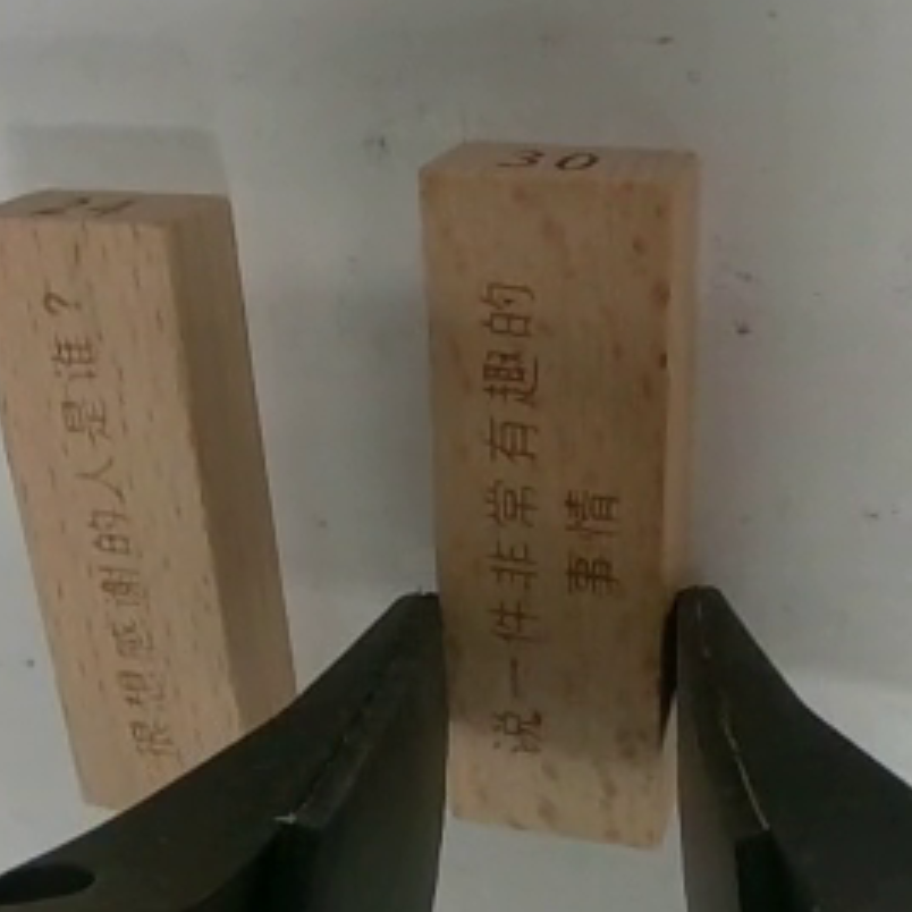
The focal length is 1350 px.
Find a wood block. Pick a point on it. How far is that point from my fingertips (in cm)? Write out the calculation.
Where the fingertips would meet: at (565, 619), depth ≈ 14.9 cm
Wood block: at (110, 290), depth ≈ 13.8 cm
Ahead = object depth − fingertip depth = 13.8 − 14.9 = -1.1 cm
Right of the fingertips ≈ -4.6 cm
Down from the fingertips ≈ -3.5 cm
Total distance = √(ahead² + right² + down²) = √((-1.1)² + (-4.6)² + (-3.5)²) = 5.9 cm
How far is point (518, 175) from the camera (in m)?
0.122
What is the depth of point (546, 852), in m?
0.171
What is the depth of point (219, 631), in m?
0.152
